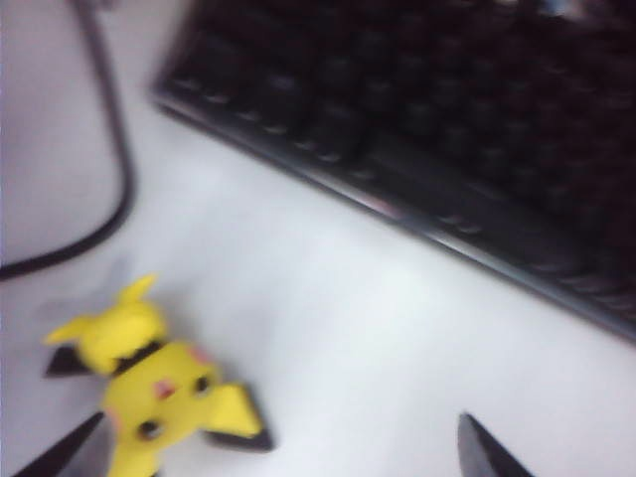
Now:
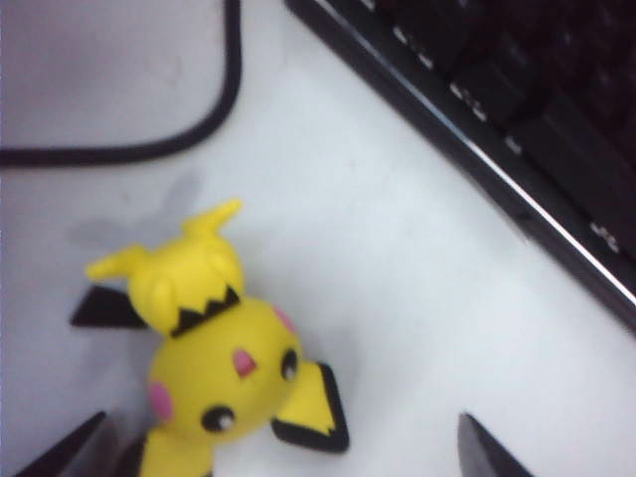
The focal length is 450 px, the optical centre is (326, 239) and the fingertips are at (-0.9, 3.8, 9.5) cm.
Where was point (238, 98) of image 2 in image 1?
[139, 191]
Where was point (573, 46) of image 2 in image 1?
[384, 92]
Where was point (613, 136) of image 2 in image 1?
[434, 149]
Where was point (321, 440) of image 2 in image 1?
[247, 443]
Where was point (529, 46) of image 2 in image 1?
[352, 103]
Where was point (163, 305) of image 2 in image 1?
[101, 357]
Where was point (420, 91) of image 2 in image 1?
[274, 153]
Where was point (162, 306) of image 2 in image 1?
[100, 357]
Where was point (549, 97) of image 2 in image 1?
[372, 136]
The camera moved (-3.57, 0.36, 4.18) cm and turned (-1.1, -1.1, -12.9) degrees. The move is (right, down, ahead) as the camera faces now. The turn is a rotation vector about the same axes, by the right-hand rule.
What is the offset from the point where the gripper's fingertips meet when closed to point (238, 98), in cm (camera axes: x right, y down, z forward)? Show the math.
Match in image 1: (139, 191)
Lens distortion: small
Without the rotation = (139, 191) rotated by (1.1, 1.1, 12.9) degrees = (165, 143)
Parallax in x = 165 − 238 = -73 px
Pixels from centre = 165 − 326 = -161 px
Depth = (focal length × move right − pixels from centre × move ahead) ÷ parallax = (450 × (-3.57) − (-161) × 4.18) ÷ (-73) = (-1606.5 − (-672.98)) ÷ (-73) = -933.52 ÷ (-73) = 12.8 cm
Right of the camera = (x − centre x) × depth ÷ focal length = (238 − 326) × 12.8 ÷ 450 = -2.5 cm
Down from the camera = (y − centre y) × depth ÷ focal length = (98 − 239) × 12.8 ÷ 450 = -4.0 cm
Offset = (right, down, depth) − fingertips = (-2.5, -4.0, 12.8) − (-0.9, 3.8, 9.5) = (-1.6, -7.8, 3.3) cm
Between the fingers? no
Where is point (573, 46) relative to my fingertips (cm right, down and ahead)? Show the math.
Match in image 1: (384, 92)
Lens distortion: small
Without the rotation = (384, 92) rotated by (1.1, 1.1, 12.9) degrees = (426, 100)
Parallax in x = 426 − 573 = -147 px
Pixels from centre = 426 − 326 = 100 px
Depth = (focal length × move right − pixels from centre × move ahead) ÷ parallax = (450 × (-3.57) − 100 × 4.18) ÷ (-147) = (-1606.5 − 418) ÷ (-147) = -2024.5 ÷ (-147) = 13.8 cm
Right of the camera = (x − centre x) × depth ÷ focal length = (573 − 326) × 13.8 ÷ 450 = 7.6 cm
Down from the camera = (y − centre y) × depth ÷ focal length = (46 − 239) × 13.8 ÷ 450 = -5.9 cm
Offset = (right, down, depth) − fingertips = (7.6, -5.9, 13.8) − (-0.9, 3.8, 9.5) = (8.5, -9.7, 4.3) cm
Between the fingers? no
